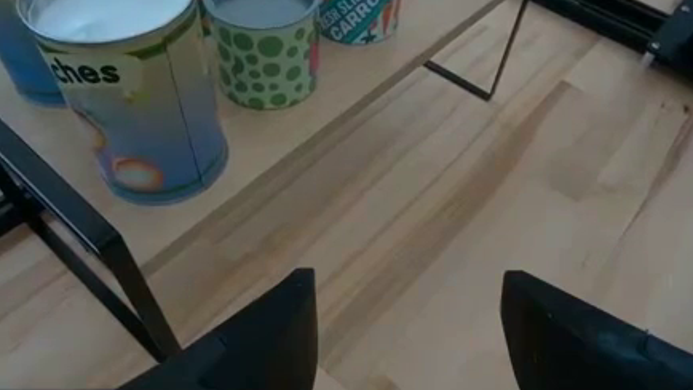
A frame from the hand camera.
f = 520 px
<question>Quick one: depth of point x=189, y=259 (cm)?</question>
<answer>42.1 centimeters.</answer>
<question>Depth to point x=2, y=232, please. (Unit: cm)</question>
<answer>42.9 centimeters or so.</answer>
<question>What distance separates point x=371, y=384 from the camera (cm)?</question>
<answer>36.4 centimeters or so.</answer>
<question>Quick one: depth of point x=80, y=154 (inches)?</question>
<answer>Looks like 11.2 inches.</answer>
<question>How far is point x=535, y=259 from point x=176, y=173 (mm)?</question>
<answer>Looks like 308 millimeters.</answer>
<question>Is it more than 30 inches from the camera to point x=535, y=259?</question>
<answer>No.</answer>
